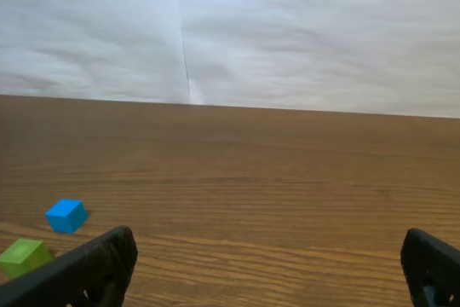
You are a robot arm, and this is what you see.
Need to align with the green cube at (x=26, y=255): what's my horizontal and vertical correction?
Relative to where the gripper currently aims, the green cube at (x=26, y=255) lies 22.9 centimeters to the left and 13.2 centimeters down.

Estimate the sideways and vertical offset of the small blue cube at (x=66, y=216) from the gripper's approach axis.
To line the gripper up with the small blue cube at (x=66, y=216) in its own frame, it should move 22.6 centimeters to the left and 13.1 centimeters down.

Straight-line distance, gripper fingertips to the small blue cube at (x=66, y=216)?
The small blue cube at (x=66, y=216) is located 30.8 centimeters from the end effector's fingertips.

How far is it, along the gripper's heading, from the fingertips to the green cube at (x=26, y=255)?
The forward distance from the fingertips along the approach axis to the green cube at (x=26, y=255) is 10.8 centimeters.

